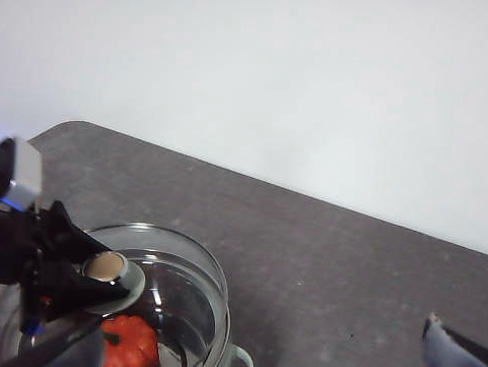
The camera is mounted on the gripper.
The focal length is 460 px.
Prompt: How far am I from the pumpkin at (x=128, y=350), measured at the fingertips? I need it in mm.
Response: It measures 396 mm.

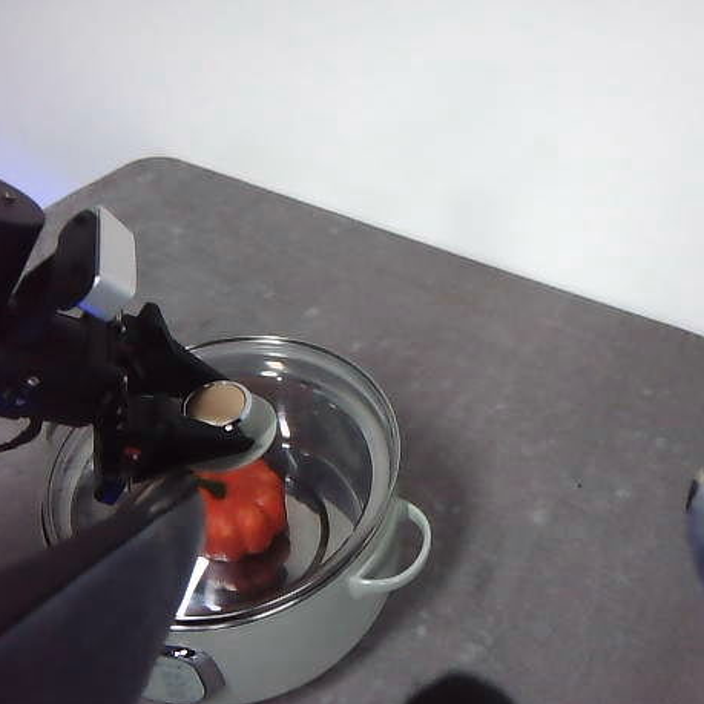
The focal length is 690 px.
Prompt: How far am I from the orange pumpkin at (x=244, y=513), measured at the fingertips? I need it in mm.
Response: It measures 391 mm.

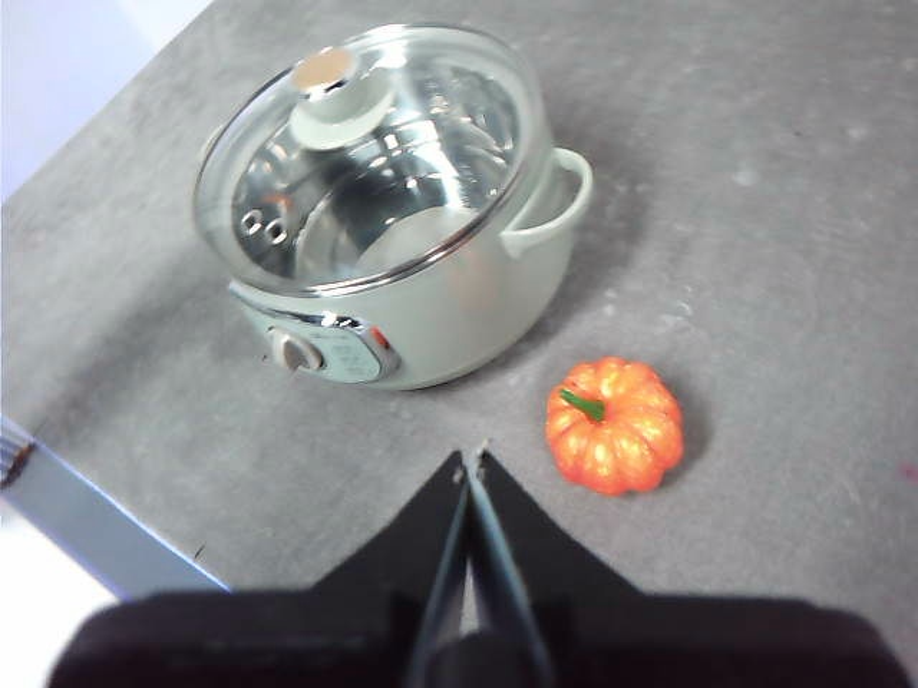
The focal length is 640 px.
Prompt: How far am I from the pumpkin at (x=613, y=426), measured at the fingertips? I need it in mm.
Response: It measures 247 mm.

